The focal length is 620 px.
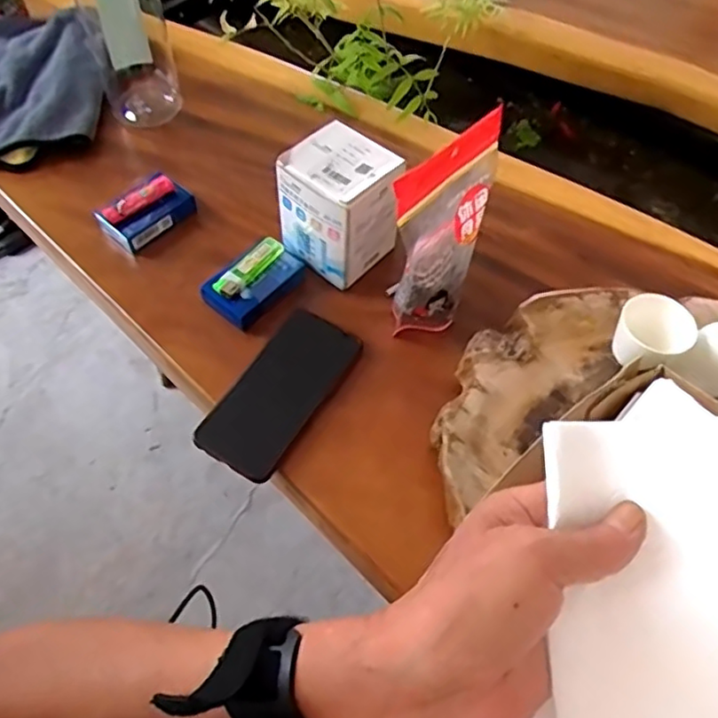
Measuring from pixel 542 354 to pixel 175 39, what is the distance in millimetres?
572

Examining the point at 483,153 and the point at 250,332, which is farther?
the point at 250,332

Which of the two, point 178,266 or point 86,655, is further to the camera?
point 178,266

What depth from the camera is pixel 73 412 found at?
1.321 m

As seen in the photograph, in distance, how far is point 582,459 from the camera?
0.985 feet

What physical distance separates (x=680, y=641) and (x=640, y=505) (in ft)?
0.191

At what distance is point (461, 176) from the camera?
0.489 m

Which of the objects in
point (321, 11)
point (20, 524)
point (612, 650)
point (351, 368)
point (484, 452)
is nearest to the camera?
point (612, 650)

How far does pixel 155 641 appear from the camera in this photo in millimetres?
307

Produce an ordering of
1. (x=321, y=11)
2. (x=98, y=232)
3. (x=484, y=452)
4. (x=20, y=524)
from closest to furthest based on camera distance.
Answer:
(x=484, y=452)
(x=98, y=232)
(x=321, y=11)
(x=20, y=524)

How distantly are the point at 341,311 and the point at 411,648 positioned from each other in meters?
0.386

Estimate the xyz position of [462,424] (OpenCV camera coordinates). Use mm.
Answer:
(80, 51, 489)

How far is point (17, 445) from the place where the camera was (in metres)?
1.267

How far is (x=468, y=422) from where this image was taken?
1.607ft

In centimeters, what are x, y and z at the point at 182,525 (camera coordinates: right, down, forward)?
(-35.5, 33.4, 122.8)

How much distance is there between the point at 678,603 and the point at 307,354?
0.351 meters

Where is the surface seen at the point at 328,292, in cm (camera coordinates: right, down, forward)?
(-3.0, -6.6, 61.3)

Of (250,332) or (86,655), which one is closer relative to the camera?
(86,655)

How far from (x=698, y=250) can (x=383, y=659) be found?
586mm

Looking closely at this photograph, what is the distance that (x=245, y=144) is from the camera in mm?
780

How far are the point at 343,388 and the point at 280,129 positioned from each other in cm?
41.5

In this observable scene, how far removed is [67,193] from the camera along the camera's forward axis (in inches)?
27.12

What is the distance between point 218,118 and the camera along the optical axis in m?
0.772
